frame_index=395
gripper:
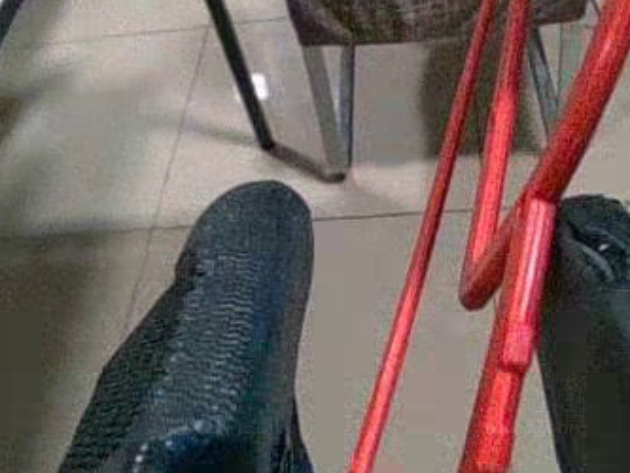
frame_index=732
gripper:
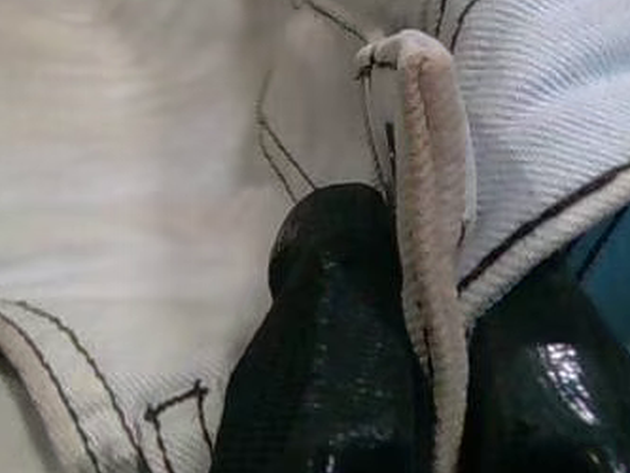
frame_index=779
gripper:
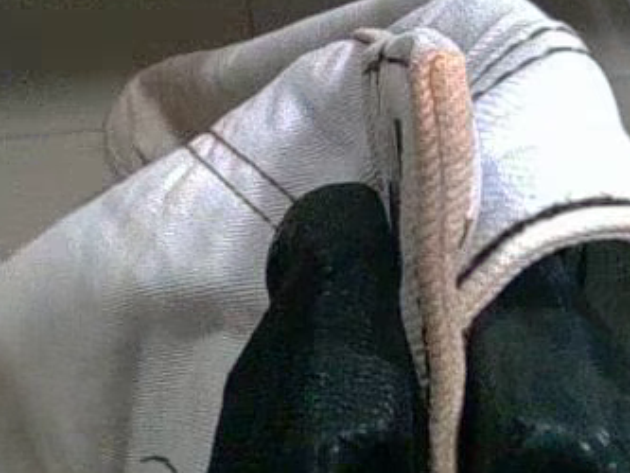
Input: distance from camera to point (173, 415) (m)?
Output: about 0.121 meters
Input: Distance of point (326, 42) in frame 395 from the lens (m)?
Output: about 1.039 meters
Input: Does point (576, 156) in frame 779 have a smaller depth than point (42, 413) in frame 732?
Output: yes
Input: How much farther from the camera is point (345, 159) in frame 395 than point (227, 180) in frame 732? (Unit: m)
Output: 1.106 meters
